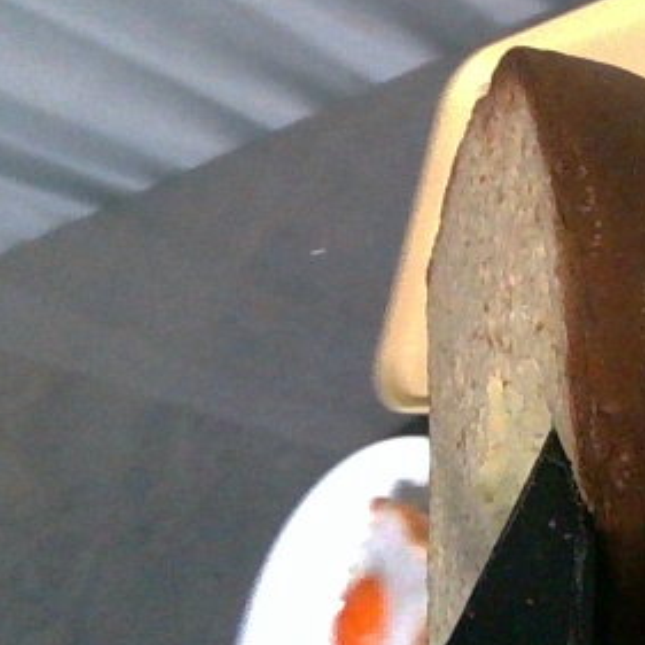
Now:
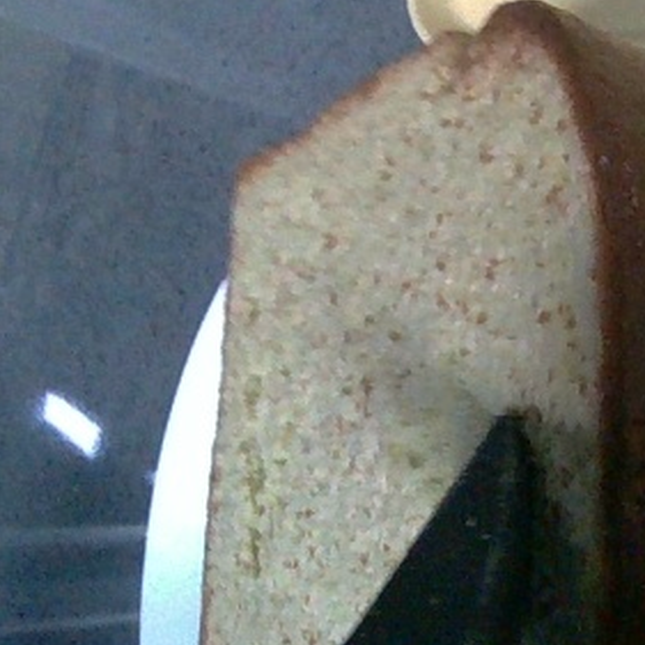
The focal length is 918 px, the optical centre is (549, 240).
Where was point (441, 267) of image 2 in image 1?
moved
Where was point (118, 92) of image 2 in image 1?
[191, 431]
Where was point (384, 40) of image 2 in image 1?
[369, 397]
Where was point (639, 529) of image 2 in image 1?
moved
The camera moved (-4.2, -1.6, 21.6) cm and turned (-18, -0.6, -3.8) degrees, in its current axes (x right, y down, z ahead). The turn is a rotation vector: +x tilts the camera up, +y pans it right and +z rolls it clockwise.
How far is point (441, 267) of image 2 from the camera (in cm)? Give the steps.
Match in image 1: it moved, so can't triangulate
Depth by eye ≈ 10.8 cm
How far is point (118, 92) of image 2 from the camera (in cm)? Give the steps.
Match in image 1: (191, 431)
Lens distortion: small
Corrected for the turn = (191, 431) rotated by (18, 0.6, 3.8) degrees = (204, 116)
Shift in x = 204 - 118 = 86 px
Pixels from centre = 204 - 549 = -345 px
Depth = (focal length × move right - pixels from centre × move ahead) / shift = (918 × (-4.2) - (-345) × 21.6) / 86 = (-3855.6 - (-7452)) / 86 = 3596.4 / 86 = 41.8 cm
